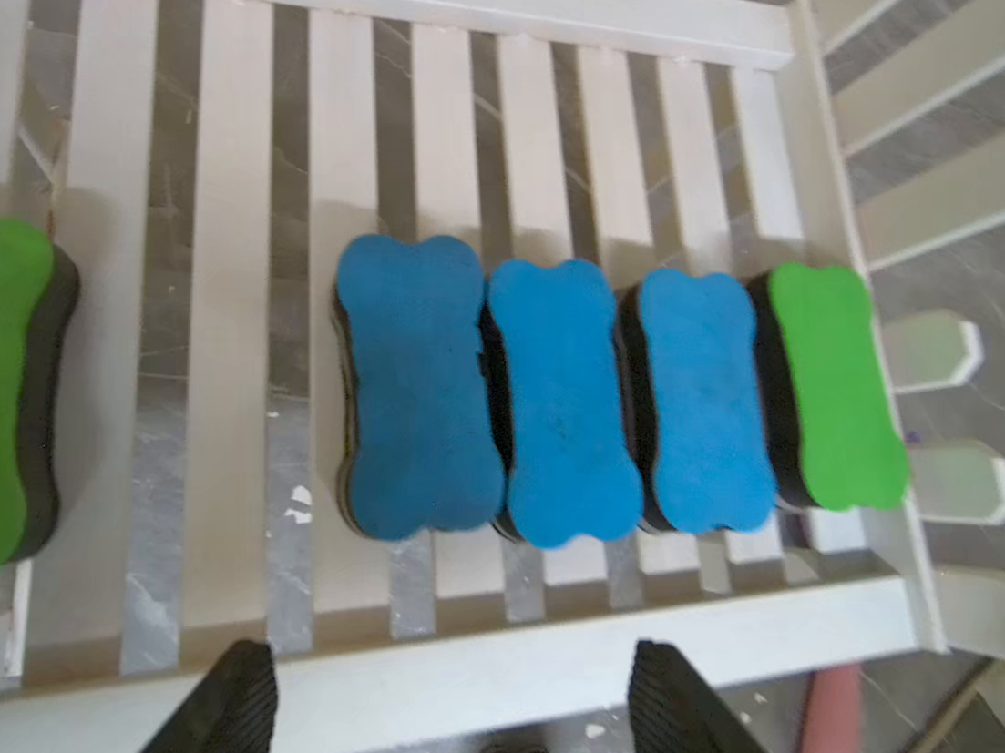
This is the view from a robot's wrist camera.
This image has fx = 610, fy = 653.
What's the grasp width for the blue eraser at pixel (423, 475)? (Unit: cm) A rough figure will do. Digits only.
3
How much does the blue eraser at pixel (423, 475) measure along its longest side? (Unit: cm) A rough figure will do. Digits only.
7
Along the viewing direction, how far away is the blue eraser at pixel (423, 475)? (Unit: cm) A rough figure will do. Digits only.
15
